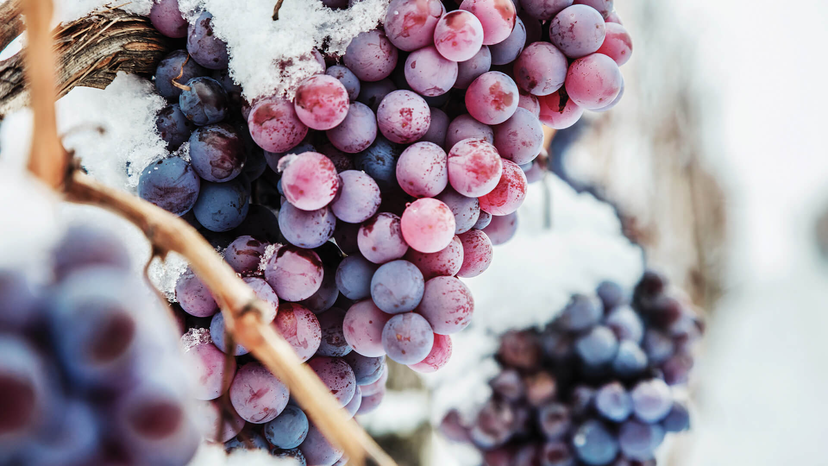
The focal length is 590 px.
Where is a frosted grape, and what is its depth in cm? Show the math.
Position in the image: (299, 329)
Opposite edges: (283, 303), (313, 354)
Size in pixels = sqrt((313 - 283)**2 + (354 - 303)**2) = 59 px
Real size ~ 1.5 cm
Depth = focal length * real size / size in pixels = 590 * 1.5 / 59 = 15.0 cm
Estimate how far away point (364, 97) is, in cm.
16.2
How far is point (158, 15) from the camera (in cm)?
16.1
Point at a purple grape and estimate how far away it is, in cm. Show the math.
Position in the image: (258, 394)
Opposite edges: (238, 368), (276, 416)
Size in pixels = sqrt((276 - 238)**2 + (416 - 368)**2) = 61 px
Real size ~ 1.5 cm
Depth = focal length * real size / size in pixels = 590 * 1.5 / 61 = 14.5 cm
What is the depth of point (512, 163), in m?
0.166
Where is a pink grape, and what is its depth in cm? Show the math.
Position in the image: (207, 370)
Opposite edges: (186, 335), (217, 397)
Size in pixels = sqrt((217 - 186)**2 + (397 - 335)**2) = 69 px
Real size ~ 1.7 cm
Depth = focal length * real size / size in pixels = 590 * 1.7 / 69 = 14.5 cm
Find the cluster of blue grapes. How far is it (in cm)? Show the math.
Position in the image: (590, 381)
Opposite edges: (476, 446), (700, 319)
Size in pixels = sqrt((700 - 476)**2 + (446 - 319)**2) = 257 px
Real size ~ 10.4 cm
Depth = focal length * real size / size in pixels = 590 * 10.4 / 257 = 23.9 cm
